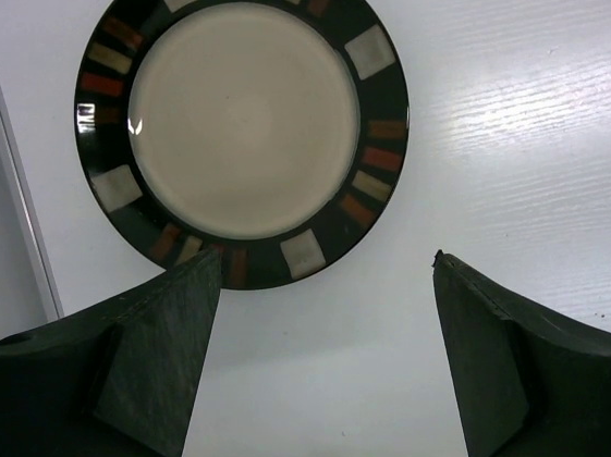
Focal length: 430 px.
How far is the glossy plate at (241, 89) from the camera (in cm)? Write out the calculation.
Actual size ≈ 22.7 cm
Edges: (75, 118), (406, 118)
Apparent size = 406 - 75 = 331 px
Distance = focal length · actual size / apparent size = 430 · 22.7 / 331 = 29.5 cm
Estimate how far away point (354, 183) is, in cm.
28.8
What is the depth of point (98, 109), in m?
0.296
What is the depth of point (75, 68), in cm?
30.6
